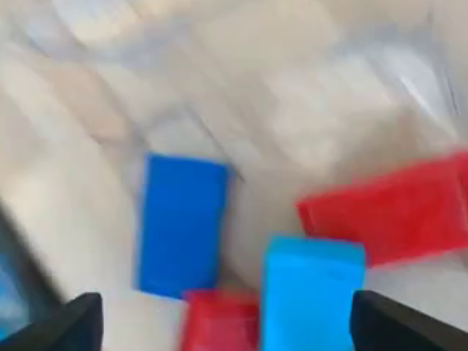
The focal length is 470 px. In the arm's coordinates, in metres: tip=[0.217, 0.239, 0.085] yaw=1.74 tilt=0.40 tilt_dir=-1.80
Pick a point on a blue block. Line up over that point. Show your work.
Blue block: pixel (313, 266)
Where the gripper would land: (285, 249)
Error right in the picture ≈ 0.010 m
Error up in the picture ≈ -0.006 m
Picture right, in the arm's axes = (cos(yaw), sin(yaw)) = (cos(1.74), sin(1.74)) = (-0.168, 0.986)
Picture up, in the arm's axes = (-sin(yaw), cos(yaw)) = (-0.986, -0.168)
Move = error right * picture right + error up * picture up = 0.010 * (-0.168, 0.986) + (-0.006) * (-0.986, -0.168) = (0.004, 0.011) m
Target = tip + move = (0.217, 0.239) + (0.004, 0.011) = (0.221, 0.250) m
Length of the move = sqrt(0.004^2 + 0.011^2) = 0.012 m
Lined up to begin with (within 0.02 m)? 0.012 < 0.02, so yes
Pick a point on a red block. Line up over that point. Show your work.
Red block: pixel (412, 213)
Where the gripper would land: (285, 249)
Error right in the picture ≈ 0.042 m
Error up in the picture ≈ 0.013 m
Picture right, in the arm's axes = (cos(yaw), sin(yaw)) = (cos(1.74), sin(1.74)) = (-0.168, 0.986)
Picture up, in the arm's axes = (-sin(yaw), cos(yaw)) = (-0.986, -0.168)
Move = error right * picture right + error up * picture up = 0.042 * (-0.168, 0.986) + 0.013 * (-0.986, -0.168) = (-0.020, 0.039) m
Target = tip + move = (0.217, 0.239) + (-0.020, 0.039) = (0.197, 0.278) m
Length of the move = sqrt((-0.020)^2 + 0.039^2) = 0.044 m
Lined up to begin with (within 0.02 m)? 0.044 >= 0.02, so no
